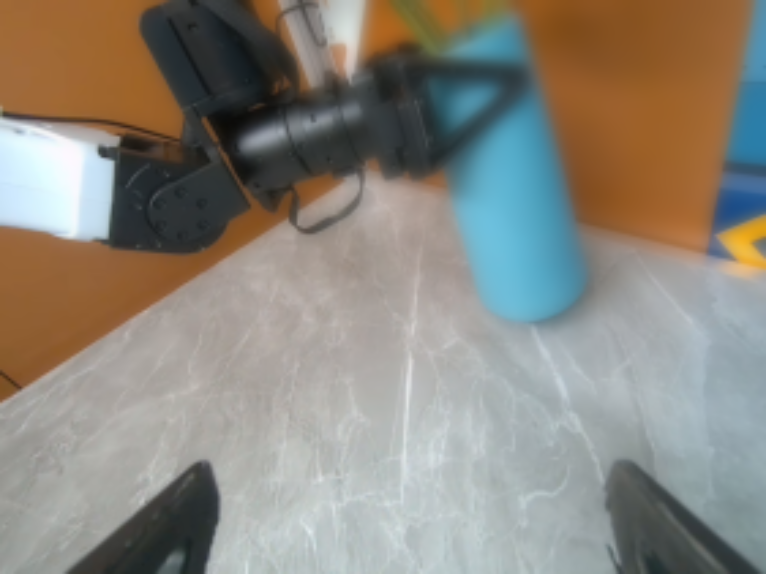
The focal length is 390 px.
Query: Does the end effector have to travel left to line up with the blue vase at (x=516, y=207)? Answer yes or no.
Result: no
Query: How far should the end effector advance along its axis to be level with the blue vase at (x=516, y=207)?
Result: about 21.2 centimetres
